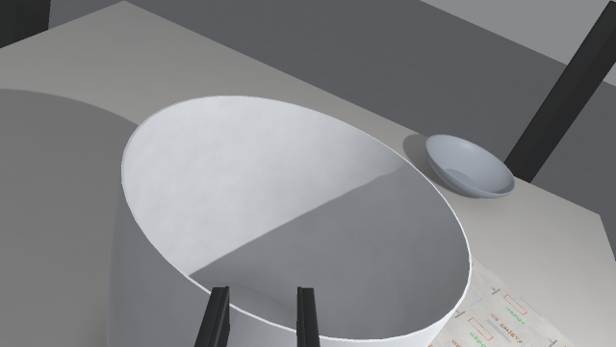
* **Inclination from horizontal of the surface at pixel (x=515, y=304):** 0 degrees
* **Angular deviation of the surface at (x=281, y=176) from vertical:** 5 degrees
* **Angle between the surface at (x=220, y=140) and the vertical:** 3 degrees
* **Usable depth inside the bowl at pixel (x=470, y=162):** 40 mm
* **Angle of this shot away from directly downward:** 58 degrees
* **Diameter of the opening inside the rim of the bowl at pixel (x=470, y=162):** 161 mm
